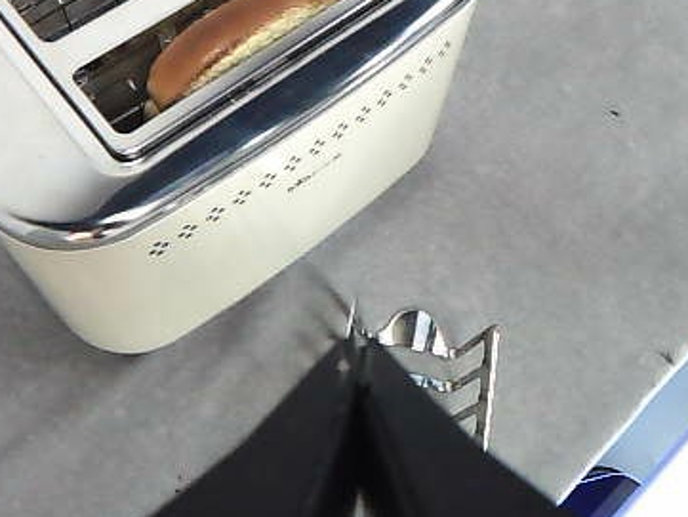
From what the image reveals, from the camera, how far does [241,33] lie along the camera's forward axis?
347mm

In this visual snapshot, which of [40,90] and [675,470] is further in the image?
[675,470]

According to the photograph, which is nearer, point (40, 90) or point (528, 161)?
point (40, 90)

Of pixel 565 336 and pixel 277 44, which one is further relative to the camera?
pixel 565 336

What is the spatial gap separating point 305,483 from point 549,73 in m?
0.52

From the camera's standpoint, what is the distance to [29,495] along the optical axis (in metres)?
0.46

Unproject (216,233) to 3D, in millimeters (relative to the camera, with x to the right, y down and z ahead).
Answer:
(-55, -11, 376)

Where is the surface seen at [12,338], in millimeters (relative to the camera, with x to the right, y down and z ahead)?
(-182, 43, 484)

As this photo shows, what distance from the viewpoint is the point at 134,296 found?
1.268ft

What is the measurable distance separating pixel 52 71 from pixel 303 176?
116 millimetres

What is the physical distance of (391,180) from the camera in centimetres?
50.6

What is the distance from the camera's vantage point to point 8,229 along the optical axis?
1.044 ft

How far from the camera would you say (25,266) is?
36.8 centimetres

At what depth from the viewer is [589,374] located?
19.61 inches

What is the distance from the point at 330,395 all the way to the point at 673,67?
53.9 cm

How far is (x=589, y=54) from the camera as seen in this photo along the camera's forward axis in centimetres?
57.8

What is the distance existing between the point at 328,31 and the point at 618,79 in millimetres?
291
